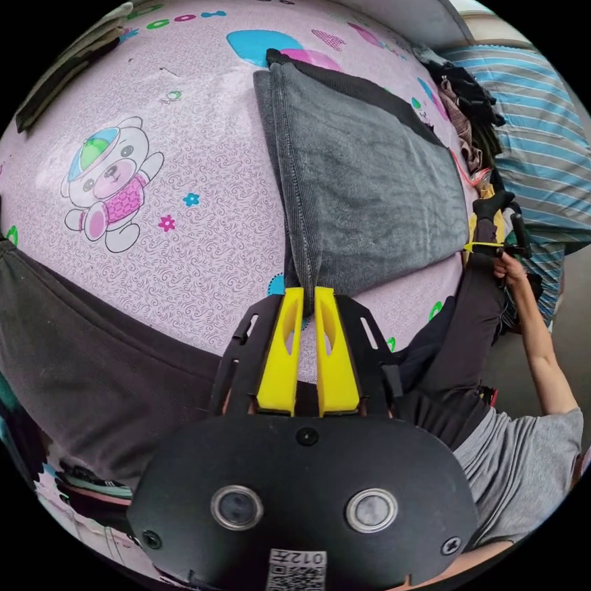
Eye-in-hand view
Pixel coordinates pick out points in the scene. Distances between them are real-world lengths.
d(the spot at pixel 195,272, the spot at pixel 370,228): 20.9 cm
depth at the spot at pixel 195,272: 15.7 cm
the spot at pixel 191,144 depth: 13.0 cm
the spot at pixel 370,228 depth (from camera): 22.4 cm
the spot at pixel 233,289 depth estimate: 17.5 cm
